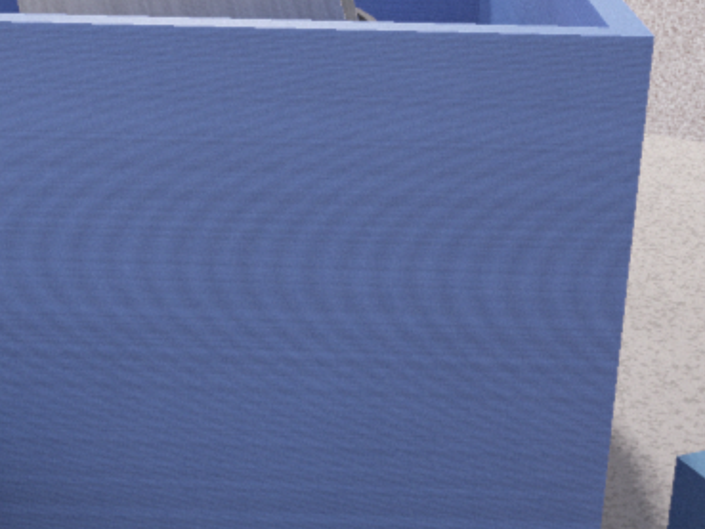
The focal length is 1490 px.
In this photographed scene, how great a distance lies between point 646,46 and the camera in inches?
12.07

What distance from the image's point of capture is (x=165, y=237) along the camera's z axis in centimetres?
32.1

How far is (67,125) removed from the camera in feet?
1.023

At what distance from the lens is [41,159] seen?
12.39 inches

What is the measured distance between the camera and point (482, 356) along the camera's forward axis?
0.332 metres

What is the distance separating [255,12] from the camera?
372 mm

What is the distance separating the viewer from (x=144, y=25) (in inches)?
11.98
